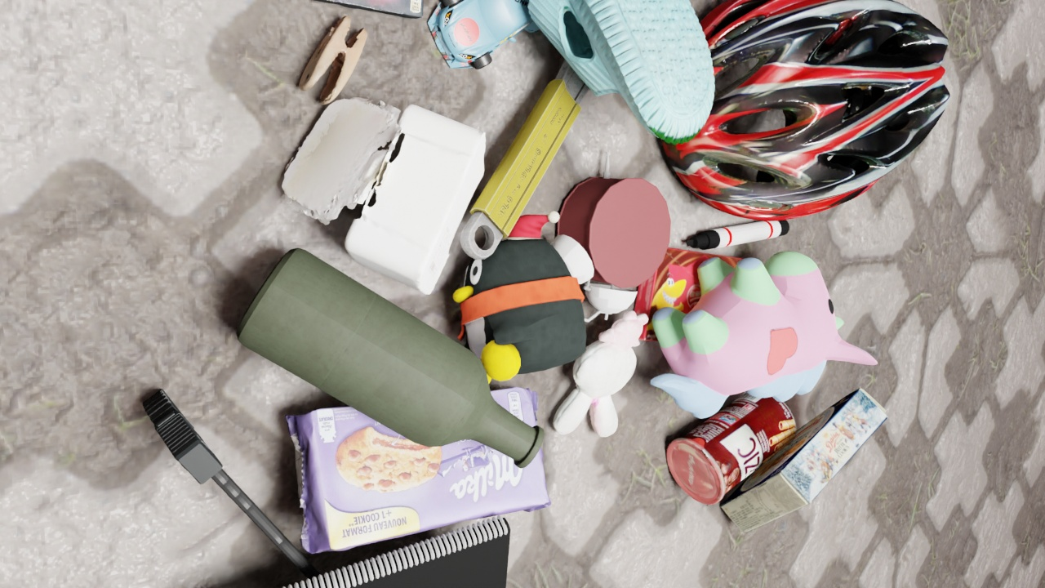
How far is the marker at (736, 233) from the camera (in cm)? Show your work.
Opposite edges: (684, 243), (789, 226)
Actual span across the line of sight ≈ 10.7 cm
Span in the image = √((789 − 684)² + (243 − 226)²) = 106 px
Focal length ≈ 750 px
Distance = focal length × actual span / span in the image = 750 × 10.7 / 106 = 75.7 cm
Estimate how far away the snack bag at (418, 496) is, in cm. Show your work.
Opposite edges: (297, 483), (542, 454)
Actual span across the line of sight ≈ 18.1 cm
Span in the image = √((542 − 297)² + (483 − 454)²) = 247 px
Distance = focal length × actual span / span in the image = 750 × 18.1 / 247 = 55.0 cm
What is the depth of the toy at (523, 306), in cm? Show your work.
Opposite edges: (524, 214), (524, 374)
Actual span across the line of sight ≈ 12.1 cm
Span in the image = 374 − 214 = 160 px
Distance = focal length × actual span / span in the image = 750 × 12.1 / 160 = 56.7 cm
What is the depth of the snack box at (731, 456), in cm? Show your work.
Opposite edges: (675, 483), (790, 409)
Actual span across the line of sight ≈ 13.9 cm
Span in the image = √((790 − 675)² + (483 − 409)²) = 137 px
Distance = focal length × actual span / span in the image = 750 × 13.9 / 137 = 76.1 cm
